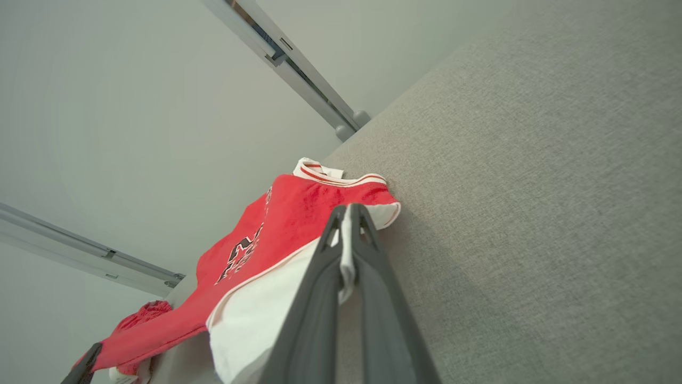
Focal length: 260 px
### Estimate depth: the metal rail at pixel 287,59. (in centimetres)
66 centimeters

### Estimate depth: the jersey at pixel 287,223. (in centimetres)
24 centimeters

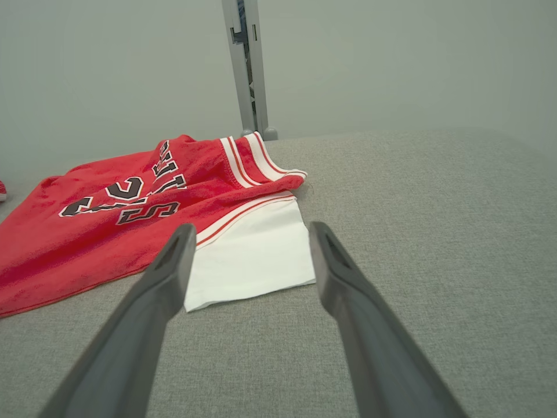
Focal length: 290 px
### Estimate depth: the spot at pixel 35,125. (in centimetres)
82 centimeters

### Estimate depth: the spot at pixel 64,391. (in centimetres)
5 centimeters

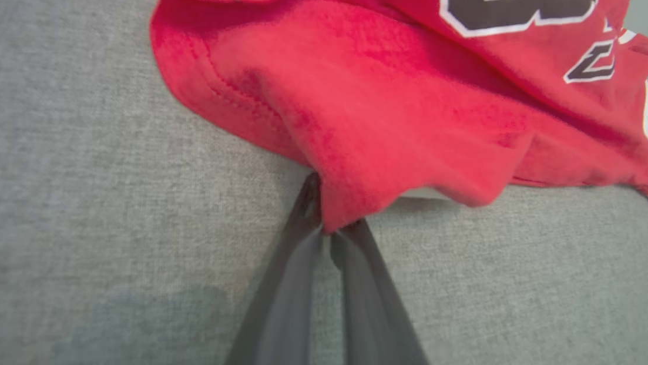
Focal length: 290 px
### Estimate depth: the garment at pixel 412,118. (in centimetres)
12 centimeters

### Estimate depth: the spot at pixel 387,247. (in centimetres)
10 centimeters

